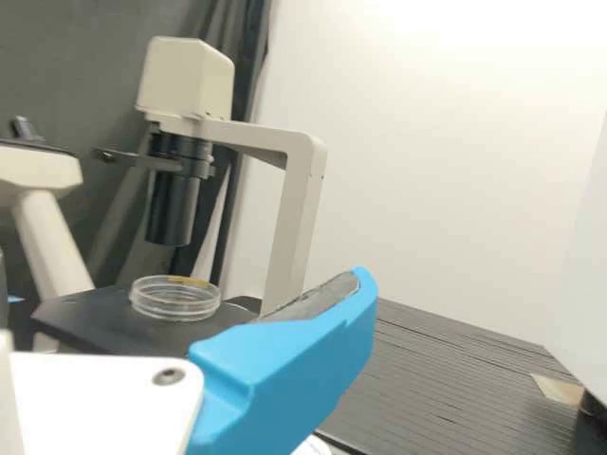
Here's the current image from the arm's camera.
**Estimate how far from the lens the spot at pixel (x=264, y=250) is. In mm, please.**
1227 mm.

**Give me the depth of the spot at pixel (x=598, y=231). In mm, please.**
487 mm.

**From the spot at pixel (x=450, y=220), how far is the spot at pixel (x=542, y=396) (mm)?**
588 mm.

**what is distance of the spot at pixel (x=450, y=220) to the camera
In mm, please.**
1041 mm.

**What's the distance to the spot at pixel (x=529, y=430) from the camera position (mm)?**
407 mm.

